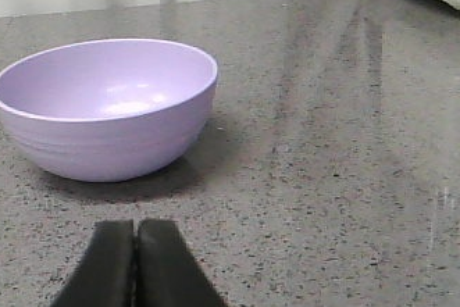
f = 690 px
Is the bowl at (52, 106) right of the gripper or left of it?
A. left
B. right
A
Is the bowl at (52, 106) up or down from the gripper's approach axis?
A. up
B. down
B
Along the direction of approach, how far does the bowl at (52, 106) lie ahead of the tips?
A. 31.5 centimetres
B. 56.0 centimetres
A
